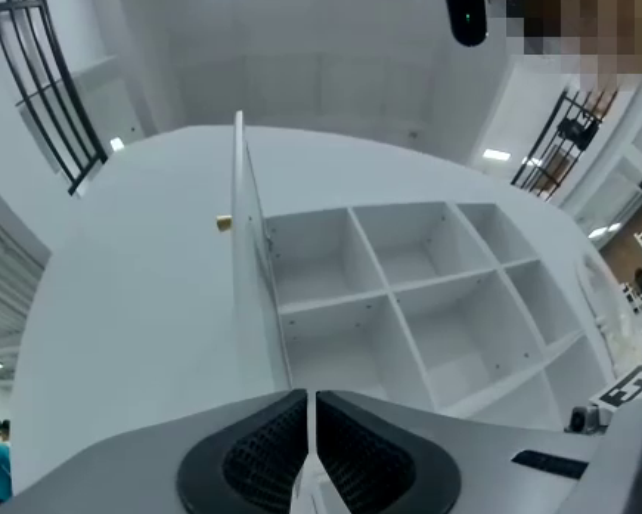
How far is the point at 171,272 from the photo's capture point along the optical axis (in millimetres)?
764

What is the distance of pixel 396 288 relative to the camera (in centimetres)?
52.3

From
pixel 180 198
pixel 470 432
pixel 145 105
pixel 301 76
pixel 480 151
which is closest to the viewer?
pixel 470 432

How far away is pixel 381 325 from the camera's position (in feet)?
1.840

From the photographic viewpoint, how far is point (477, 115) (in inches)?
144.46

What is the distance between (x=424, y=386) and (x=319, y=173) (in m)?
1.167

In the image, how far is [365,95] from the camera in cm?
410.8

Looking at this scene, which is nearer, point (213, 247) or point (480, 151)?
point (213, 247)

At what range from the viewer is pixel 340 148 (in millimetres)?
1510

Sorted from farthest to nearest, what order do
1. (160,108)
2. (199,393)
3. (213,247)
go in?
(160,108)
(213,247)
(199,393)

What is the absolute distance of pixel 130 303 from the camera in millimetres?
664

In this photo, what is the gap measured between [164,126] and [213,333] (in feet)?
11.926

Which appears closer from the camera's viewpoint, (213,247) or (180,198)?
(213,247)

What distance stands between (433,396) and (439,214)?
0.678m

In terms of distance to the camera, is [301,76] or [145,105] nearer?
[145,105]

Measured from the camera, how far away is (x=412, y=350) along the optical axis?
430mm

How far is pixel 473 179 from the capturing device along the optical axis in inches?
58.36

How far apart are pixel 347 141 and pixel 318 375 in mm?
1611

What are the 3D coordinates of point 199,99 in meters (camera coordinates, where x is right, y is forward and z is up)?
(-2.139, 3.359, 2.931)

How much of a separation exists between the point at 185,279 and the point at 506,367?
1.161 metres

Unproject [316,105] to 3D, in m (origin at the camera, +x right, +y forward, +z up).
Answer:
(-0.061, 4.093, 3.046)

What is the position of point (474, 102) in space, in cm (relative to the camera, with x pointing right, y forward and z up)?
(306.4, 359.0, 315.2)

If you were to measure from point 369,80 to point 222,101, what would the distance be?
2856 millimetres
